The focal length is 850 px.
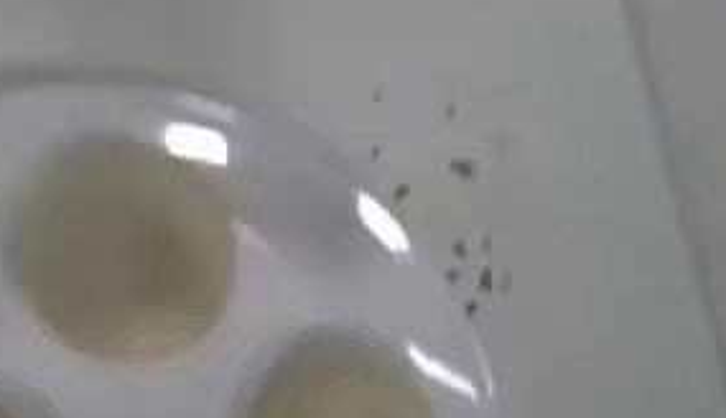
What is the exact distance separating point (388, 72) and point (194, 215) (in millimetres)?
137

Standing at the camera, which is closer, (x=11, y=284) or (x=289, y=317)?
(x=11, y=284)

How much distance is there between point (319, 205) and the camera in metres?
0.36

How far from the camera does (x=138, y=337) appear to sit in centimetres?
31.1

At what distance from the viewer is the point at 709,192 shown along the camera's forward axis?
498mm

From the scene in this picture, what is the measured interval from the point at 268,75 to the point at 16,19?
112 mm

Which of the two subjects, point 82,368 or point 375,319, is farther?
point 375,319

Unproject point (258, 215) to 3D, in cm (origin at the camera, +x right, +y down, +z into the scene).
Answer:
(-4.3, 0.3, 34.6)

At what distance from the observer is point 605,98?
1.630 feet

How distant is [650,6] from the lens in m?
0.53

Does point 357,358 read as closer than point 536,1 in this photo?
Yes

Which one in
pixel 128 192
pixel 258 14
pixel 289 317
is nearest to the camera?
pixel 128 192

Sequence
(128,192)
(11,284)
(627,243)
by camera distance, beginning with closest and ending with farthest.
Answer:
(11,284) < (128,192) < (627,243)

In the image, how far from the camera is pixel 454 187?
42.4 centimetres

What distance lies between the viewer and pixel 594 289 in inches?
17.80

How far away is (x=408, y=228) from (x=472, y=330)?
56 mm

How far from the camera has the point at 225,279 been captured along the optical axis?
336mm

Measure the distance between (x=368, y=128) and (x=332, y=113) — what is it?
0.02 metres

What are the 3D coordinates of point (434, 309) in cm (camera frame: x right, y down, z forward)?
(3.0, 4.4, 37.2)

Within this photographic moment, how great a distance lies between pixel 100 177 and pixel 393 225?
0.415 ft

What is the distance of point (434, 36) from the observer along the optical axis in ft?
1.46

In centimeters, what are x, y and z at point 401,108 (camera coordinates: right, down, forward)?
(1.7, -4.7, 42.1)

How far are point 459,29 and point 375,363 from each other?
0.616ft
